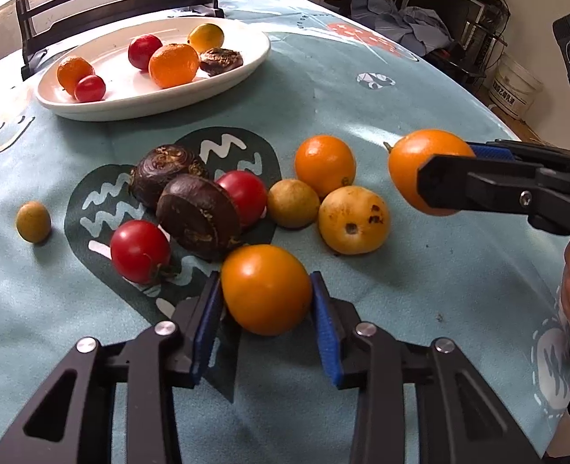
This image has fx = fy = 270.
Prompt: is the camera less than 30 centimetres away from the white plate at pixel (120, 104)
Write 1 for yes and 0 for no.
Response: 1

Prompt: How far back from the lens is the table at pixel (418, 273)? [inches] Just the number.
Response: 6

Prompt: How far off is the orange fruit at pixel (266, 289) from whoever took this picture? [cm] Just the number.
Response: 10

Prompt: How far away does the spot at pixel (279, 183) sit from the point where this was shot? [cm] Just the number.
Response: 14

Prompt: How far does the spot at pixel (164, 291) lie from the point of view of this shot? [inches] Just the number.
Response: 5

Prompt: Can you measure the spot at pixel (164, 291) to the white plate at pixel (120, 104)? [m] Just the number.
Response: 0.13

